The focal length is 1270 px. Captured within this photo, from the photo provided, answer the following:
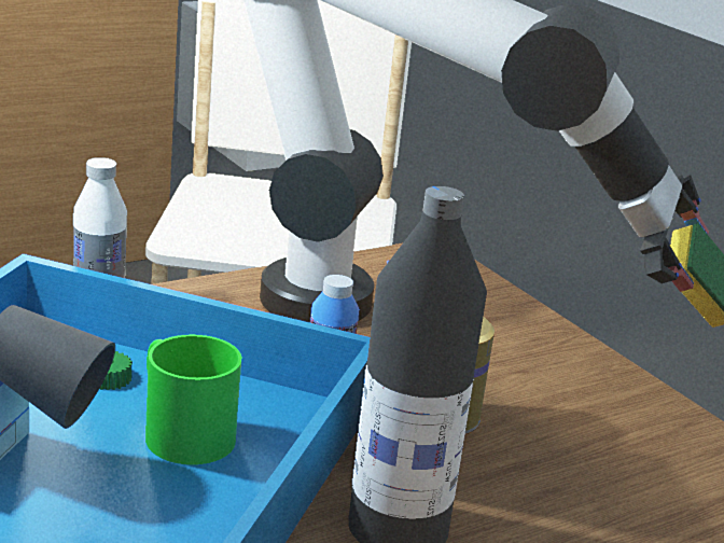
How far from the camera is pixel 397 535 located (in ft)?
3.472

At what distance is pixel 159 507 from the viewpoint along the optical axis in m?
1.091

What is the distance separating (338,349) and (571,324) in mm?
364

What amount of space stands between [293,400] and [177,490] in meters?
0.196

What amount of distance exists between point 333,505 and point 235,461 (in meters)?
0.105

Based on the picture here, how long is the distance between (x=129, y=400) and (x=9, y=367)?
194 millimetres

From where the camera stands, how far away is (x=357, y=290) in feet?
4.758

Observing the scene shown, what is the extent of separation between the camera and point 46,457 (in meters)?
1.142

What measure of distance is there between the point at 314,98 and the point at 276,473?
18.88 inches

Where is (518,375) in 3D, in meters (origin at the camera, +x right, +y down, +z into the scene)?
(0.170, 0.113, 1.379)

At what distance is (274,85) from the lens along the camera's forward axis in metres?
1.364

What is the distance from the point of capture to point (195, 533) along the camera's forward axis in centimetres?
106.3

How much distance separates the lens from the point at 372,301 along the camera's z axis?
4.841 ft

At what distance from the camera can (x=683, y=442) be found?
1286 millimetres

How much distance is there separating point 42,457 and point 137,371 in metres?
0.178

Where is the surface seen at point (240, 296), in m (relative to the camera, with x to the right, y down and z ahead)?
(-0.141, 0.029, 1.484)

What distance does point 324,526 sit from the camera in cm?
109.6

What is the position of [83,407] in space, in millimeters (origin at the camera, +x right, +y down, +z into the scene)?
(-245, 120, 1125)
